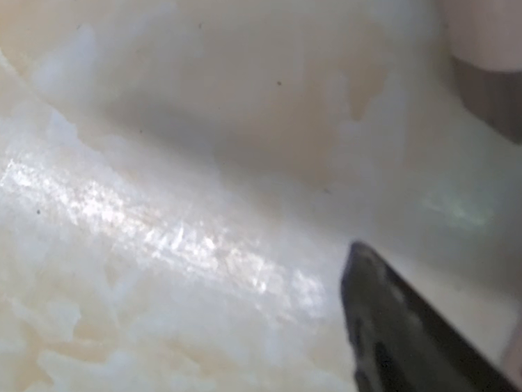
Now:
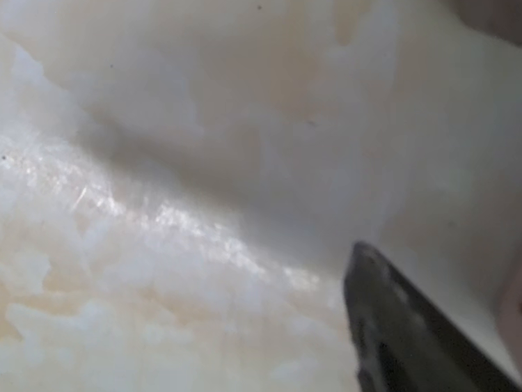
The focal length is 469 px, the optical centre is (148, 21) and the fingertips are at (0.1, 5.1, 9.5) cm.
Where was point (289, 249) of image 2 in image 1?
[306, 307]
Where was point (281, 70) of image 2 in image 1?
[300, 141]
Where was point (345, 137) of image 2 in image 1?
[359, 204]
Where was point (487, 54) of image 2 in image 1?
[488, 138]
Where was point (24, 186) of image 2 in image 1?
[56, 239]
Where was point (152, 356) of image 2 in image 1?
out of view
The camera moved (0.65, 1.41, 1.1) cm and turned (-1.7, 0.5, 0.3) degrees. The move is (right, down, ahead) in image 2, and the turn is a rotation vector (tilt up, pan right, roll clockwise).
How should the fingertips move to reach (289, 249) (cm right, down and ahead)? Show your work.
Same point in image 1: (306, 307)
Lens distortion: small, but non-square pixels can throw off triangulation
Depth by eye ≈ 11.3 cm
Right of the camera ≈ 3.4 cm
Down from the camera ≈ 5.1 cm
Offset = (right, down, depth) - fingertips = (3.4, 5.1, 11.3) - (0.1, 5.1, 9.5) = (3.3, 0.0, 1.8) cm
Would the fingertips close on that exact spot? no
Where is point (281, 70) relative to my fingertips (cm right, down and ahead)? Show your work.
Same point in image 1: (300, 141)
Lens distortion: small, but non-square pixels can throw off triangulation
Depth by eye ≈ 10.9 cm
Right of the camera = (x - centre x) * depth / focal length = (281 - 148) * 10.9 / 469 = 3.1 cm
Down from the camera = (y - centre y) * depth / focal length = (70 - 21) * 10.9 / 469 = 1.1 cm
Offset = (right, down, depth) - fingertips = (3.1, 1.1, 10.9) - (0.1, 5.1, 9.5) = (3.0, -4.0, 1.4) cm
Would the fingertips close on that exact spot? no
